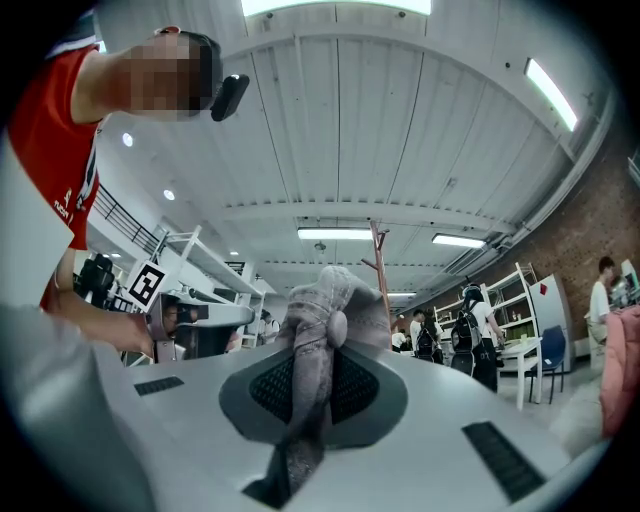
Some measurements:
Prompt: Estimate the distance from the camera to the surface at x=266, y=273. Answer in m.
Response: 4.26

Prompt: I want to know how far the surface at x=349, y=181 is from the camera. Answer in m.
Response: 1.78

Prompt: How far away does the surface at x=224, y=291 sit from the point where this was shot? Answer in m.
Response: 4.81

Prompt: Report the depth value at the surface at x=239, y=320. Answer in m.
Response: 0.18

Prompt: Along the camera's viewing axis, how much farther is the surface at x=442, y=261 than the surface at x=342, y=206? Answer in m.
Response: 1.23

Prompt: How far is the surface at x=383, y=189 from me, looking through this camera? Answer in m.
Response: 1.82

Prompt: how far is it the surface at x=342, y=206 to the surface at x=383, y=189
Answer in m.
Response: 0.61

